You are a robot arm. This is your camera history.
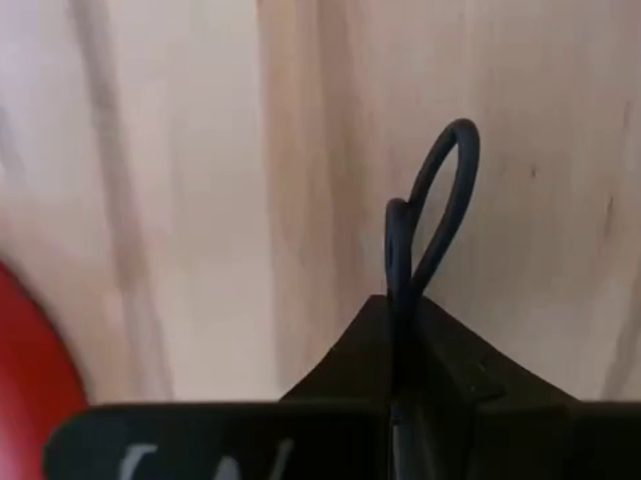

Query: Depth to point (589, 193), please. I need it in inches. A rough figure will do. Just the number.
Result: 4
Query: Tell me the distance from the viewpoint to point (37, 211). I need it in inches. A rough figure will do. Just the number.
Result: 6
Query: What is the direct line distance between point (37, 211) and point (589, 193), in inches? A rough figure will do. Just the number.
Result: 7
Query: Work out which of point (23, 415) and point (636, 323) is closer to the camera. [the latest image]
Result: point (636, 323)
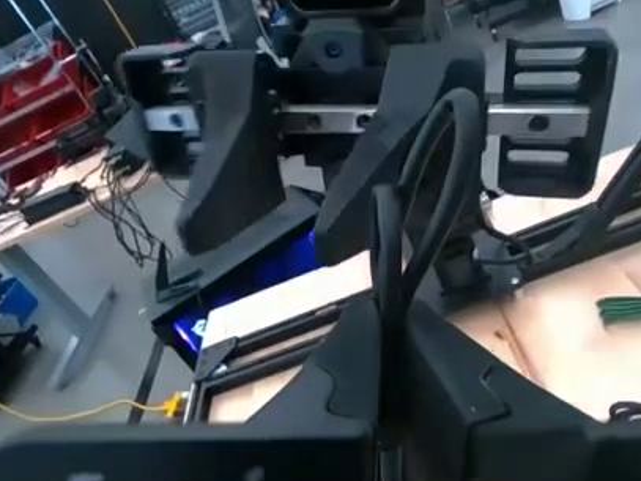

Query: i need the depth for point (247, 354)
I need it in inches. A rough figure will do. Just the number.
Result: 28
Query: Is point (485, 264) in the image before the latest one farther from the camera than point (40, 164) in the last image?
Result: no
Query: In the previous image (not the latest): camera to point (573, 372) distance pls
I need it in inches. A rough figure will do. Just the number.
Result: 4
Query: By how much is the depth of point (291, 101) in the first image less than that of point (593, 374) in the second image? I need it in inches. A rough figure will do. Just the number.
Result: 14
